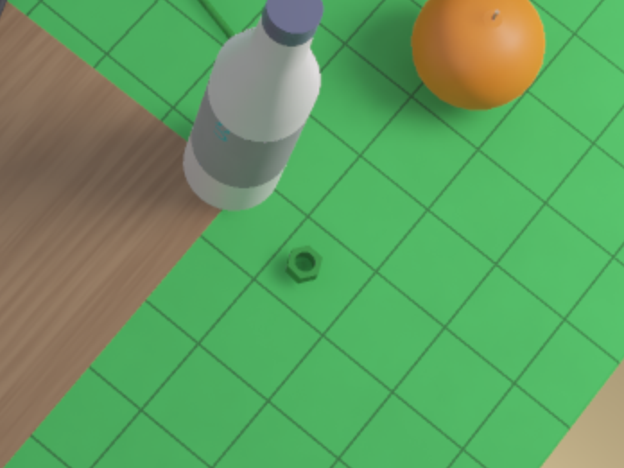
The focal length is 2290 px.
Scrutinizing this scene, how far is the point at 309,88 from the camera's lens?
1.25 metres

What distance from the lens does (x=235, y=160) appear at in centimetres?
131.1

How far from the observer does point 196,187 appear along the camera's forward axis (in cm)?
137.9

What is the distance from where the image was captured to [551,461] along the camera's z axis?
232.6cm

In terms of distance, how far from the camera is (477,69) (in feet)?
4.51

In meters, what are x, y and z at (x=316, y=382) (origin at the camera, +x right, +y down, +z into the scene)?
(0.003, 0.088, 1.362)

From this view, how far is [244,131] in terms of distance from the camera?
1271 mm

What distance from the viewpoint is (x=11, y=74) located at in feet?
4.57

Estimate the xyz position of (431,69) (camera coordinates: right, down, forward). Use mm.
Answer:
(72, -100, 1390)

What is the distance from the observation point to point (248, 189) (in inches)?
53.29

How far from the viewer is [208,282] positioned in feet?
4.50
